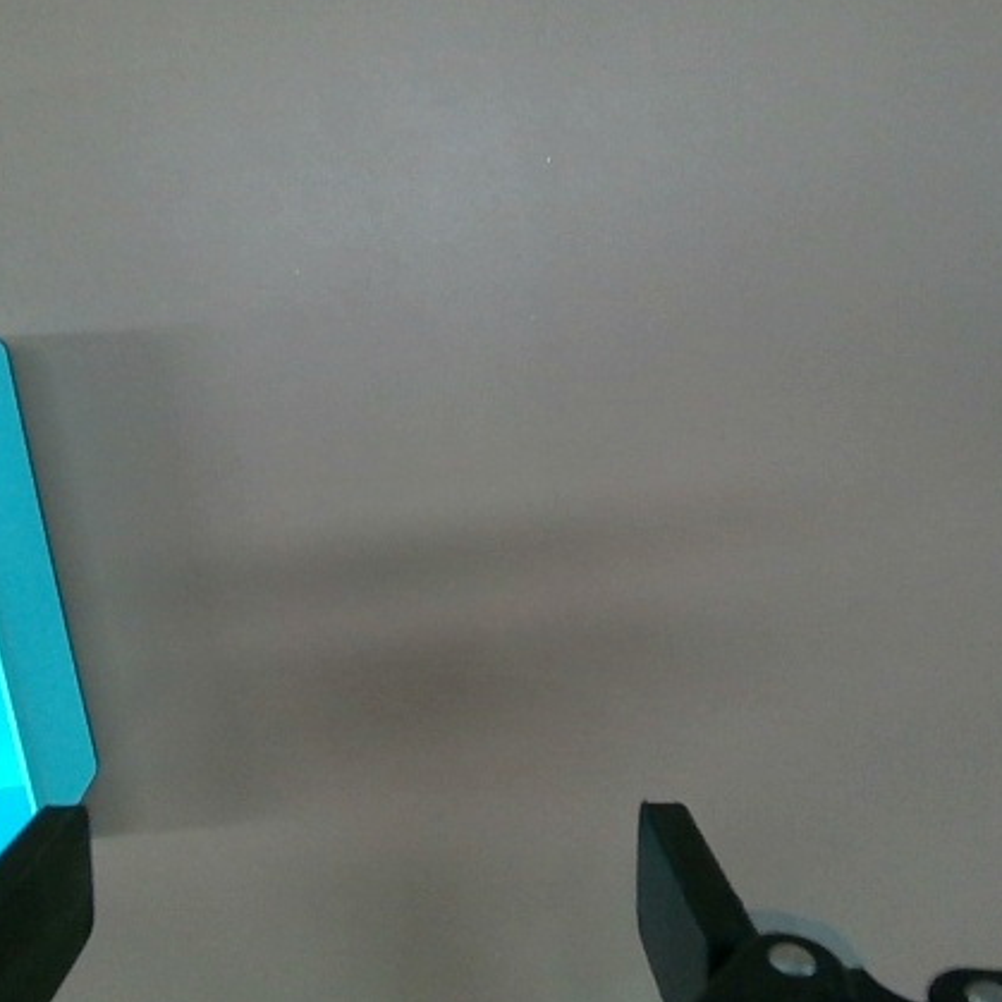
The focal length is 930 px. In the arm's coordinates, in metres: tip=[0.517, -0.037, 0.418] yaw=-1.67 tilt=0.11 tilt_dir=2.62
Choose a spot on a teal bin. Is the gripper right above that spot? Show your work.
Teal bin: pixel (15, 579)
Spot straight below the gripper: (441, 438)
Offset right in the picture ≈ -0.249 m
Offset up in the picture ≈ -0.071 m
Picture right, in the arm's axes = (cos(yaw), sin(yaw)) = (cos(-1.67), sin(-1.67)) = (-0.099, -0.995)
Picture up, in the arm's axes = (-sin(yaw), cos(yaw)) = (0.995, -0.099)
Move = offset right × picture right + offset up × picture up = -0.249 × (-0.099, -0.995) + (-0.071) × (0.995, -0.099) = (-0.046, 0.255) m
Target = tip + move = (0.517, -0.037) + (-0.046, 0.255) = (0.471, 0.218) m
Distance to move = √((-0.046)² + 0.255²) = 0.259 m
Lined up (within 0.02 m)? 0.259 ≥ 0.02, so no
